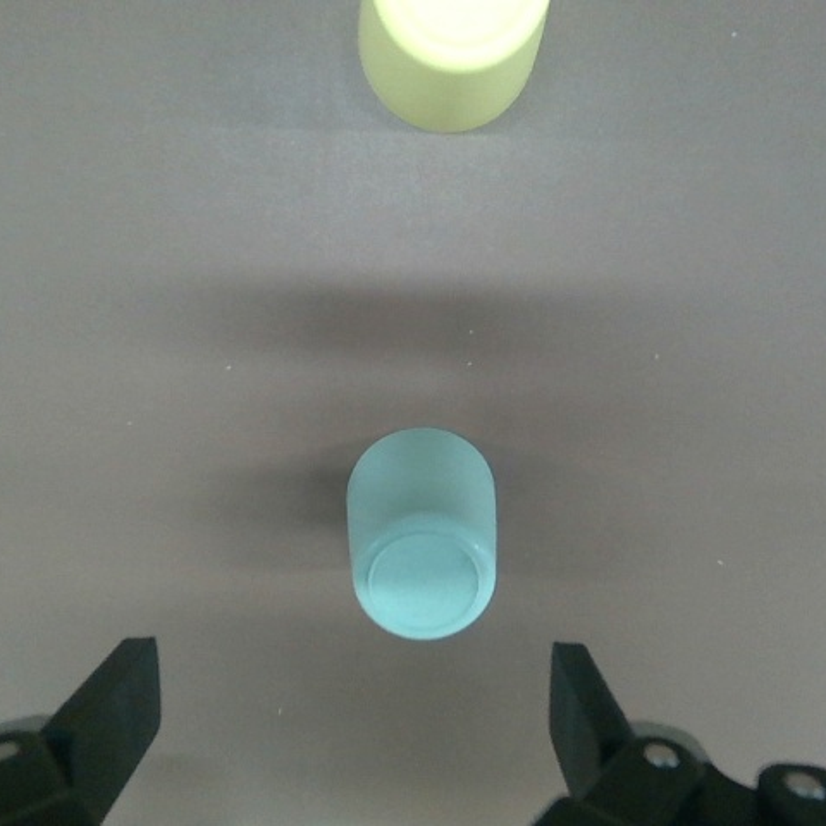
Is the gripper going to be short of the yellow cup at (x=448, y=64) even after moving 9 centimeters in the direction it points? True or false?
false

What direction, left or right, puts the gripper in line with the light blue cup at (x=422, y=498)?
right

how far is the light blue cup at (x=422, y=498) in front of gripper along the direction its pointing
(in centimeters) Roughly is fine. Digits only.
11

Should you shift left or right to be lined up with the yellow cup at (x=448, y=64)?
right

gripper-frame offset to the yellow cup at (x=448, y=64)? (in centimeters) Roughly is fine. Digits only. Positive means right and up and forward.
(3, 16, 7)

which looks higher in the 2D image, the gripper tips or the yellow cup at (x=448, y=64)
the yellow cup at (x=448, y=64)

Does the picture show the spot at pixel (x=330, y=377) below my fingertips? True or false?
false

